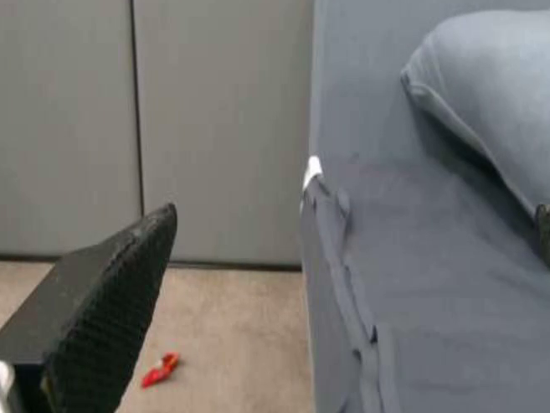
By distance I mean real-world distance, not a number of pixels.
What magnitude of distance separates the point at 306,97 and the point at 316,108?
15.2 centimetres

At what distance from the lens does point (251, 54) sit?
36.00 inches

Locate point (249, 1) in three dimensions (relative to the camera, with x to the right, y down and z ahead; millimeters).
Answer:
(-52, -329, 881)

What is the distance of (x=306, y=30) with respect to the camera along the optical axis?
0.886 meters

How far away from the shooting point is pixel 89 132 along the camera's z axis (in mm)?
1002

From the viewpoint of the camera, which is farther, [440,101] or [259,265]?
[259,265]

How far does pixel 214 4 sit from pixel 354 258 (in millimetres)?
666

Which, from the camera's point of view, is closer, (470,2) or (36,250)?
(470,2)

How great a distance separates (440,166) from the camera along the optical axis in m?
0.685

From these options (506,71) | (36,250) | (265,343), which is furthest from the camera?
(36,250)

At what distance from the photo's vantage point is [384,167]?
0.646 meters

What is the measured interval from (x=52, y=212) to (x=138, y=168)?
243mm

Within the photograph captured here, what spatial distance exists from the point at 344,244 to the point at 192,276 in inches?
28.05

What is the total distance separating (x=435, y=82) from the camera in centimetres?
62.3

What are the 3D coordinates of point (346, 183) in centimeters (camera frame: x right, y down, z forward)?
(10.0, -2.4, 55.9)

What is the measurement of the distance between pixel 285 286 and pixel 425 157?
445 mm

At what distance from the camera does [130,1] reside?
90.7cm

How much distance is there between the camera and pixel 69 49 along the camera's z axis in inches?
37.29

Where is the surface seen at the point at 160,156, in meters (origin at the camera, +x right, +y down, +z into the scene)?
(-0.270, -0.090, 1.005)

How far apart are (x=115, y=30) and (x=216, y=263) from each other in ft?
1.540

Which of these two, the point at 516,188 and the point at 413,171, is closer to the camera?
the point at 516,188

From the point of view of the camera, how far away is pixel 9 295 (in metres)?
0.936

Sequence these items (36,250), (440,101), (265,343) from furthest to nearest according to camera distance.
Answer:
(36,250) > (265,343) > (440,101)
